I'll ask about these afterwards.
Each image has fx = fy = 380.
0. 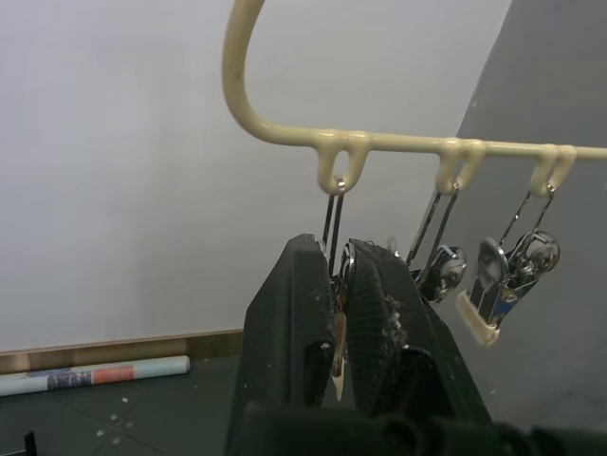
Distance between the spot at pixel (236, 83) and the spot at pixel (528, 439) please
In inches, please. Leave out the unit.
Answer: 3.5
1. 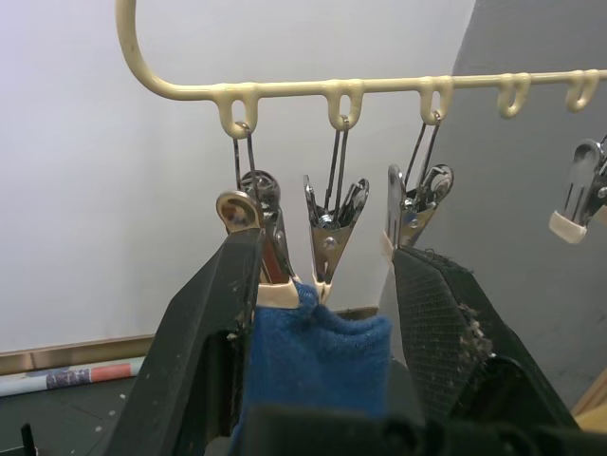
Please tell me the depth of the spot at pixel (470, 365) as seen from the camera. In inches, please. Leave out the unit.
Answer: 2.5
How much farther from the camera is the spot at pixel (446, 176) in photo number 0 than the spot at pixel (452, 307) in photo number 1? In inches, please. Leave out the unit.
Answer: 2.8
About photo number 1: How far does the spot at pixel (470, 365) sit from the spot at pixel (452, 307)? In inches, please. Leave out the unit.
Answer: 0.4
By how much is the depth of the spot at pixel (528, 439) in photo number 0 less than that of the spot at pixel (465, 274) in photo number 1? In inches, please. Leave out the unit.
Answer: 1.1
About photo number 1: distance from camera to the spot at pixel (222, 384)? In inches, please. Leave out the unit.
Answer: 2.6
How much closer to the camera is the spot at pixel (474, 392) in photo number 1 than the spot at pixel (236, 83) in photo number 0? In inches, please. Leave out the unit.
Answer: 1.0
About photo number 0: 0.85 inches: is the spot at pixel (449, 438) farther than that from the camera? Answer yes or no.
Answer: Yes.
